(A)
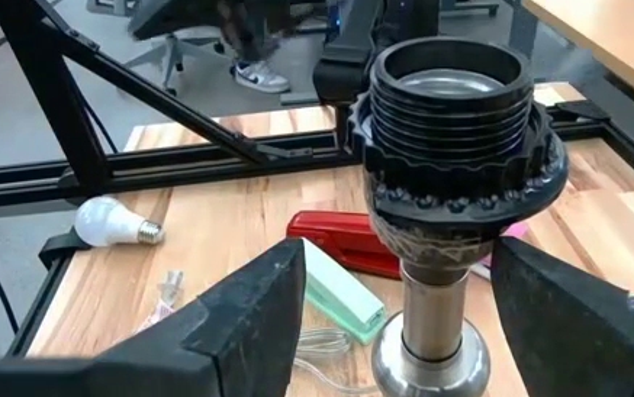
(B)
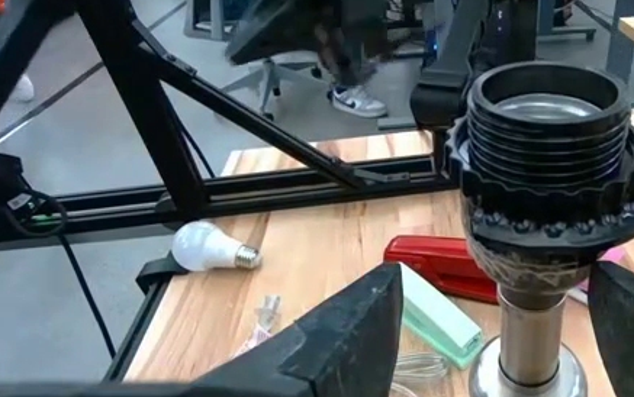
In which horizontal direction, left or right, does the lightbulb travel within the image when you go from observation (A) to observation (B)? right
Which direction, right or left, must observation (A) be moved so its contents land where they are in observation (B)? right
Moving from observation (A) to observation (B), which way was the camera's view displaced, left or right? left
